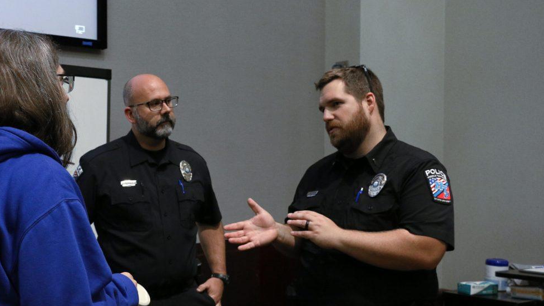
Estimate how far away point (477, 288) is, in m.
2.973
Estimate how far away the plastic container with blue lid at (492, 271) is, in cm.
312.9
